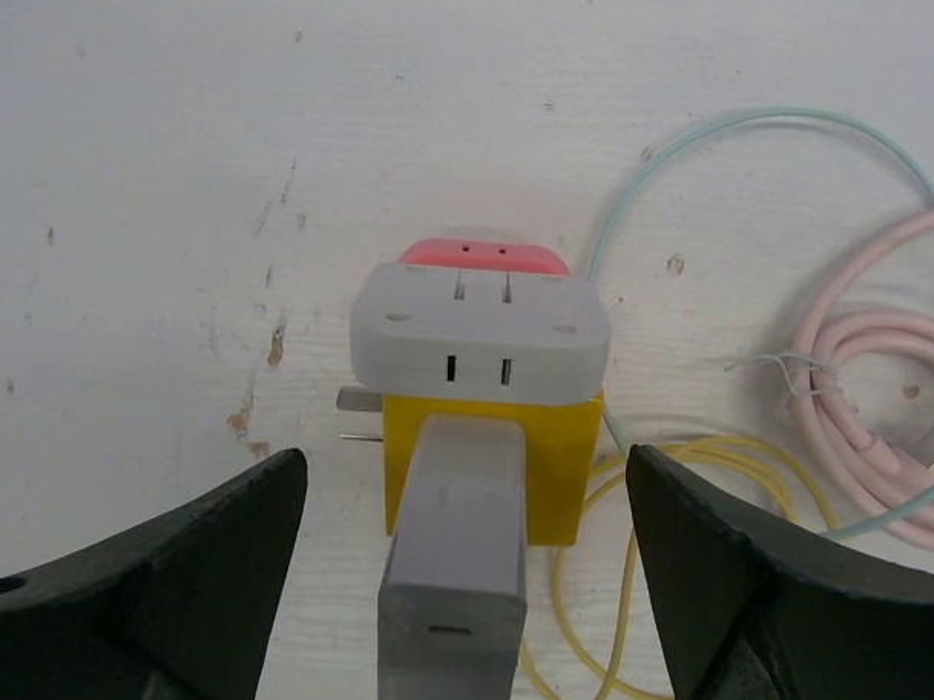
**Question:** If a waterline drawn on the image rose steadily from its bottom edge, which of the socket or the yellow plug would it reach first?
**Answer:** the yellow plug

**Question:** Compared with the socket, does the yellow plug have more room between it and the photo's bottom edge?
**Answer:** no

